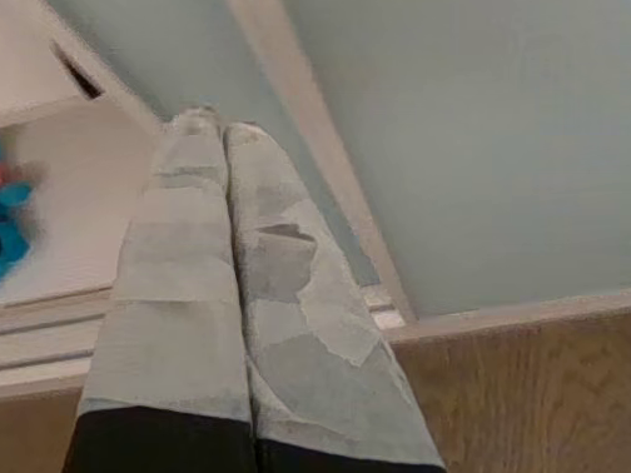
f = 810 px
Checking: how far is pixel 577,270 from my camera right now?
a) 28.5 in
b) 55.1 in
a) 28.5 in
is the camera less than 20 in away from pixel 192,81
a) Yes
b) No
a) Yes
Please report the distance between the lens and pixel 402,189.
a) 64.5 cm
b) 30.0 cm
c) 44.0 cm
c) 44.0 cm
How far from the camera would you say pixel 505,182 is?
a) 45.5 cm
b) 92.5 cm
a) 45.5 cm
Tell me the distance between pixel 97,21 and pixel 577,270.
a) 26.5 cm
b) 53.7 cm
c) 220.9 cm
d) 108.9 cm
b) 53.7 cm
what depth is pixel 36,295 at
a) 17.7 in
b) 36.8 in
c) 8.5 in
b) 36.8 in
